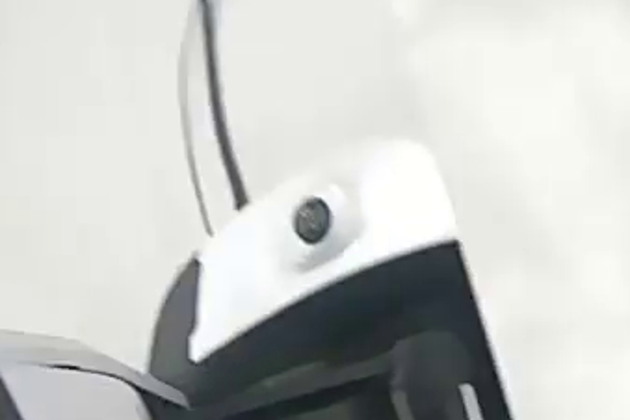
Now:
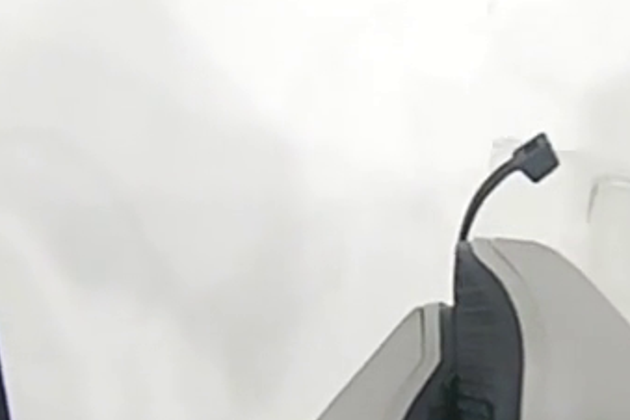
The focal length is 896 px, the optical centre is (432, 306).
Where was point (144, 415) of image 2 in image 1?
[585, 207]
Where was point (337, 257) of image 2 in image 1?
out of view
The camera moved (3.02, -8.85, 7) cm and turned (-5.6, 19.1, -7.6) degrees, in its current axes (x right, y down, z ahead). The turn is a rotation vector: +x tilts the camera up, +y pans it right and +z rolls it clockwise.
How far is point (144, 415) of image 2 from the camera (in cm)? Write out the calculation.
In image 1: (585, 207)
Lens distortion: too large to triangulate
Depth by eye ≈ 22.2 cm
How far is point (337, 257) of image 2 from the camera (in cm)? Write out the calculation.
In image 1: out of view, so can't triangulate
Depth by eye ≈ 19.4 cm
